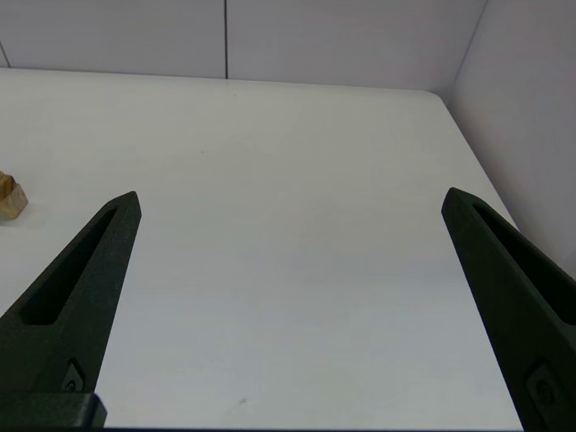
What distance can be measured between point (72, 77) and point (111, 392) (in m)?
0.59

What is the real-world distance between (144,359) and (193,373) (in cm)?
4.2

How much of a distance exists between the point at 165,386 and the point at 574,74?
512mm

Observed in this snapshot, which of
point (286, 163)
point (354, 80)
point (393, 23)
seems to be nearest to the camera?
point (286, 163)

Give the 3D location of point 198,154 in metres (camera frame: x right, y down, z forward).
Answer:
(-0.122, -0.083, 0.523)

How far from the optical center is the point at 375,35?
640 millimetres

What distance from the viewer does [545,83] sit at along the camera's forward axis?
1.606 feet

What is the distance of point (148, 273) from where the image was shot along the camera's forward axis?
370mm

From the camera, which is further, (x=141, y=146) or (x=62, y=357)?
(x=141, y=146)

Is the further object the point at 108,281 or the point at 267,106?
the point at 267,106

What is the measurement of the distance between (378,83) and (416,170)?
23.4 cm

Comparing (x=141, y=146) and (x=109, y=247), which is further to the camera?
(x=141, y=146)

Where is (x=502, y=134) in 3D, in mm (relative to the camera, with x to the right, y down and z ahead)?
(293, -112, 565)

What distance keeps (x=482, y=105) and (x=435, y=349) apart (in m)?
0.43

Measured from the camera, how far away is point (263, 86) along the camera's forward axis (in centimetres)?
68.8

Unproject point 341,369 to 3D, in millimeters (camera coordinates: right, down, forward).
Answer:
(42, 124, 318)

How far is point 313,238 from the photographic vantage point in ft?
1.40

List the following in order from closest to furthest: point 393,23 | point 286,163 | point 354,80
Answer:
1. point 286,163
2. point 393,23
3. point 354,80

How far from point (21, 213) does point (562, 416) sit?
487 millimetres

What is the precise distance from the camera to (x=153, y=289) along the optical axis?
1.169 feet

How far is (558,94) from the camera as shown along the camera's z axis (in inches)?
18.39

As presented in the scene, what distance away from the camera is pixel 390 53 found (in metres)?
0.66

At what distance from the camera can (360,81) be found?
2.276ft
